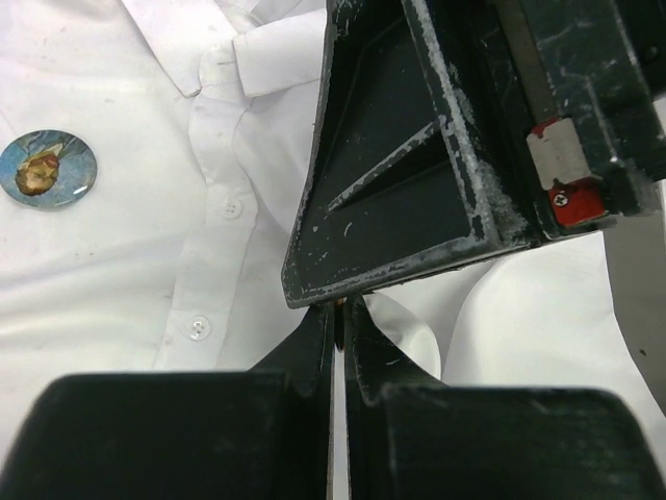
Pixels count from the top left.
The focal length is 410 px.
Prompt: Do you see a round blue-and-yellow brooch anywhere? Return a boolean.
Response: True

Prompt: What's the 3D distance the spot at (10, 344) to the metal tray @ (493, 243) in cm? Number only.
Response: Metal tray not found

